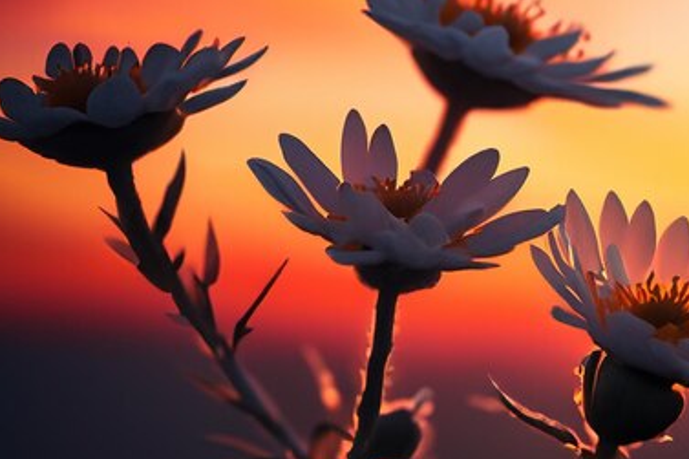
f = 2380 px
**Question:** What's the depth of the flower center disc seen at x=662, y=308 in this frame in cm? Just the number.
**Answer:** 28.3

**Question:** So is the white petal seen at x=508, y=233 further from the camera than 20cm, would you say? Write 1 for yes and 0 for no.
**Answer:** 1

**Question:** Which of the silhouetted flower seen at x=402, y=209 and the flower facing away seen at x=483, y=39 is at the greater distance from the camera?
**Answer:** flower facing away

**Question:** please estimate depth for the flower bud seen at x=625, y=401
Report lengths in cm. Just the number.
**Answer:** 26.0

